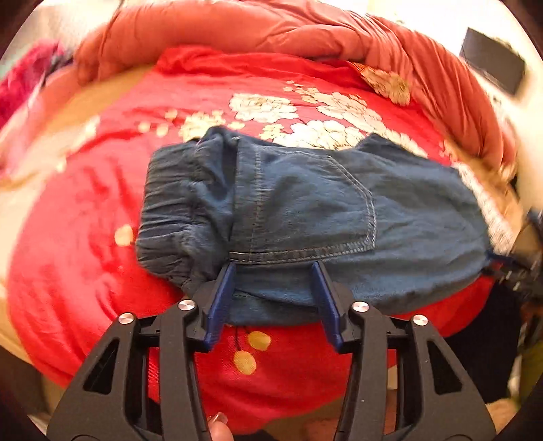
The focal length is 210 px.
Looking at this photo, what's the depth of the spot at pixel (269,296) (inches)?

About 4.6 in.

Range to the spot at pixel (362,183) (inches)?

About 7.0 in.

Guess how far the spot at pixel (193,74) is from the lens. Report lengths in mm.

About 380 mm.

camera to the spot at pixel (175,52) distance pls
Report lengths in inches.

About 14.9 in.

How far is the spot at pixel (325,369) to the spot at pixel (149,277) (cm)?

About 13.4 cm.

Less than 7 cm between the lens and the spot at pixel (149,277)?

No.

